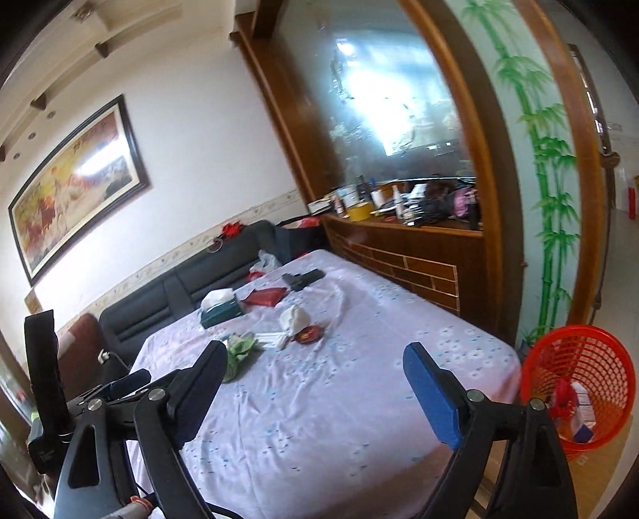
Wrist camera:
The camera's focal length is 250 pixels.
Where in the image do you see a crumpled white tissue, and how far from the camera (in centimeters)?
<294, 318>, 50 cm

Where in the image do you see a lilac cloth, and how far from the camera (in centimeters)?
<340, 399>, 36 cm

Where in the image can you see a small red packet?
<310, 334>

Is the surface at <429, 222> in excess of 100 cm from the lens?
No.

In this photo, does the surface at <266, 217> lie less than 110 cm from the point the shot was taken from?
No.

